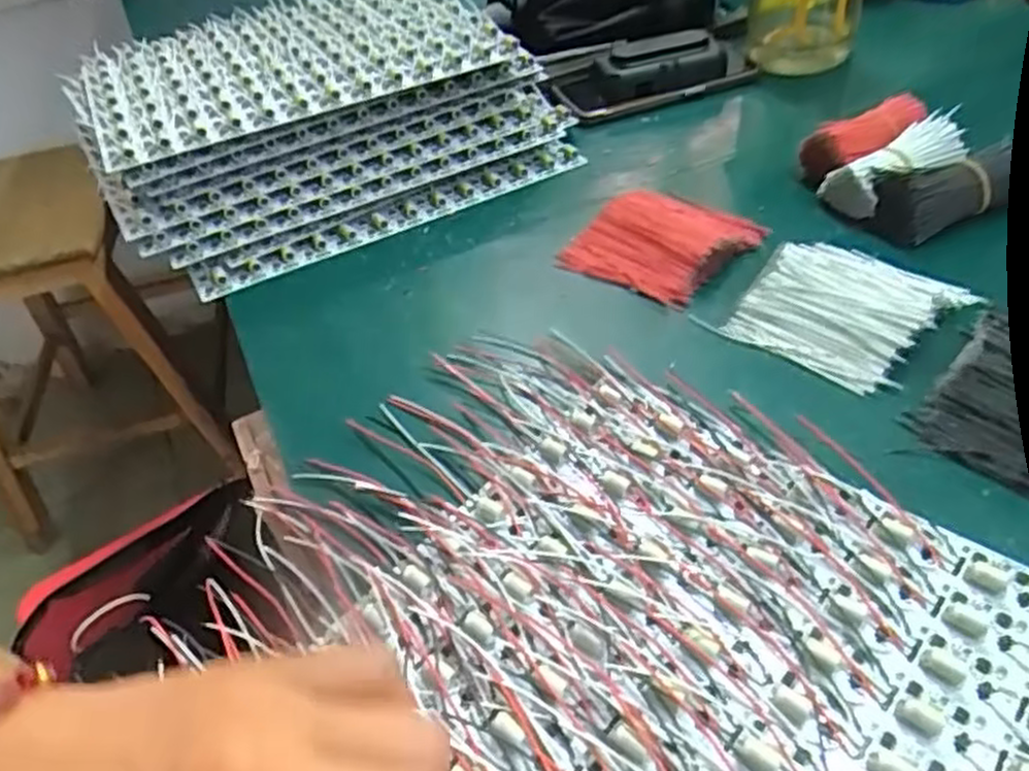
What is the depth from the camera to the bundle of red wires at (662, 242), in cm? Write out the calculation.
Opposite edges: (557, 262), (767, 233)
Physical span across the line of sight ≈ 13.2 cm
Apparent span = sqrt((767 - 557)^2 + (262 - 233)^2) = 212 px
Focal length ≈ 780 px
Depth = focal length * physical span / apparent span = 780 * 13.2 / 212 = 48.6 cm
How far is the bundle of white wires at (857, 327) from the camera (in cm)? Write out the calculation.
Opposite edges: (693, 320), (985, 300)
Physical span across the line of sight ≈ 15.6 cm
Apparent span = sqrt((985 - 693)^2 + (320 - 300)^2) = 293 px
Depth = focal length * physical span / apparent span = 780 * 15.6 / 293 = 41.5 cm
